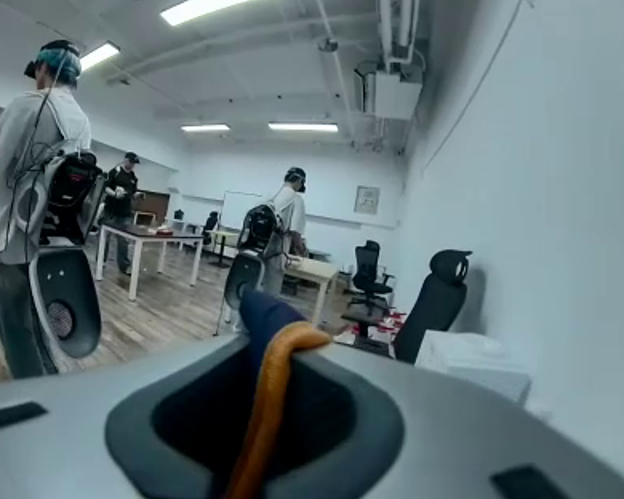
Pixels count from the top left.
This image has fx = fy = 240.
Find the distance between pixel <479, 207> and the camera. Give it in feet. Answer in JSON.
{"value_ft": 4.1}

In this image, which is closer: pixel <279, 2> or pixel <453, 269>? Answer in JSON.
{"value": "pixel <453, 269>"}

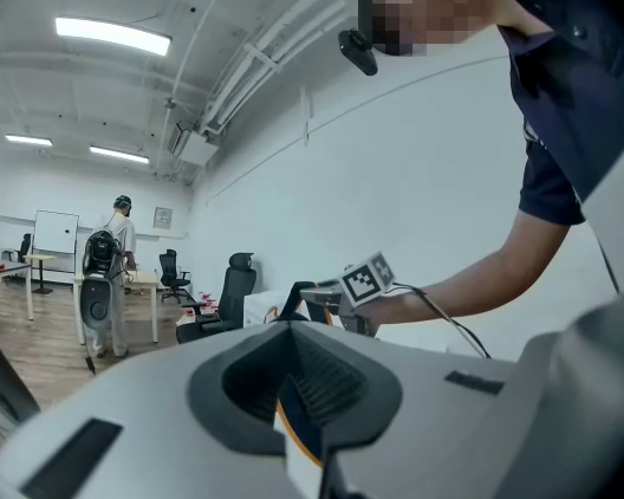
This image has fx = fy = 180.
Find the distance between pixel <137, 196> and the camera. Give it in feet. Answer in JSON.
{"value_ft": 10.3}

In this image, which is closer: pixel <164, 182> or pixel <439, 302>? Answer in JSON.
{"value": "pixel <439, 302>"}

